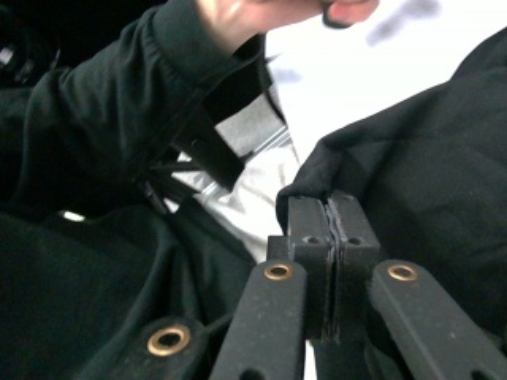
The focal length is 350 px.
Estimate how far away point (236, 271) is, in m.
0.33
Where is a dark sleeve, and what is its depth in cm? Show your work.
Location: (51, 140)
Edges: (73, 69), (124, 182)
Span in pixels = √((124 − 73)² + (182 − 69)²) = 124 px
Actual span ≈ 12.7 cm
Distance from the camera = focal length × actual span ÷ span in pixels = 350 × 12.7 ÷ 124 = 35.8 cm
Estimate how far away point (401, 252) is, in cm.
14.7
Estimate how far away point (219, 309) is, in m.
0.30
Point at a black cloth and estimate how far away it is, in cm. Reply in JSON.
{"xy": [479, 168], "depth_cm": 14.1}
